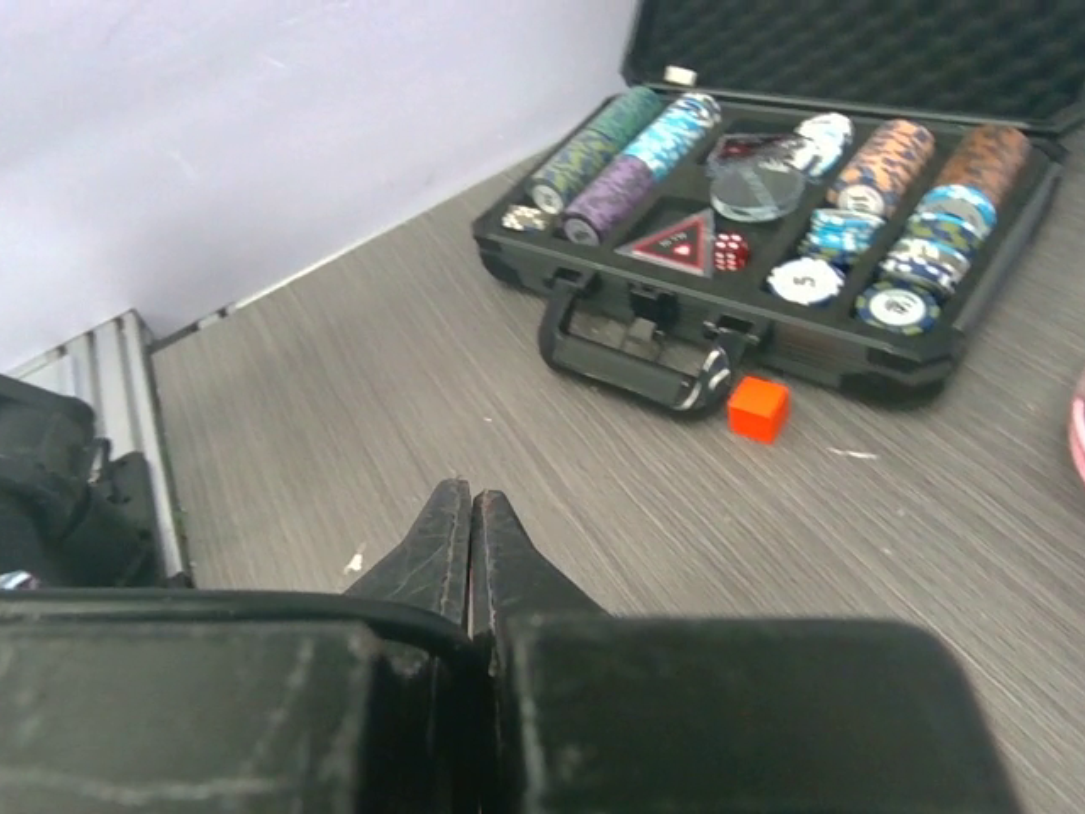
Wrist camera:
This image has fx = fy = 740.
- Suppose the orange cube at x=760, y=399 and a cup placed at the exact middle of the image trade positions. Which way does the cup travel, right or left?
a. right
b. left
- a
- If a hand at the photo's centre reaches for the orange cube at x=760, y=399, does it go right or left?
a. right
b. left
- a
